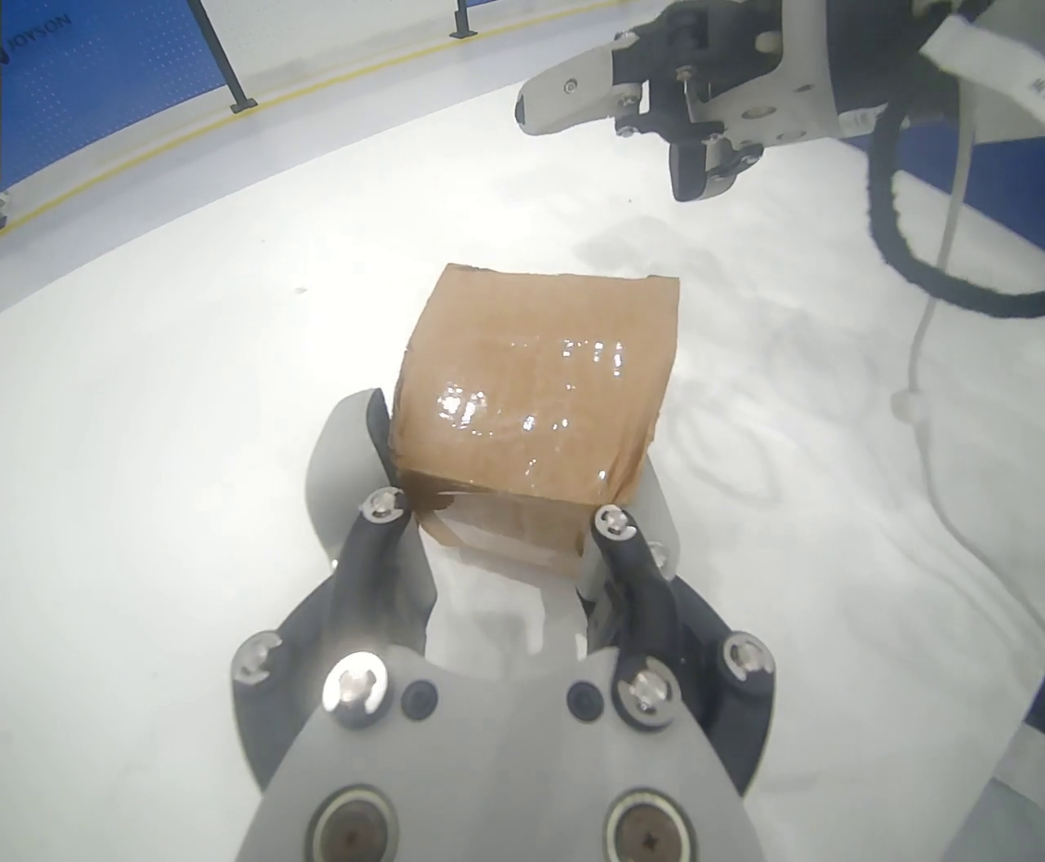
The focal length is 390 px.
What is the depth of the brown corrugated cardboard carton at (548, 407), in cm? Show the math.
Physical size ≈ 7.6 cm
Edge pixels: (401, 372), (652, 433)
Size in pixels = √((652 − 401)² + (433 − 372)²) = 258 px
Distance from the camera = focal length × physical size ÷ size in pixels = 390 × 7.6 ÷ 258 = 11.5 cm
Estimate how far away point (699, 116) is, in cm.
14.4
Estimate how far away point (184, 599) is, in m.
0.171
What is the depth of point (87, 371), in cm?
24.8
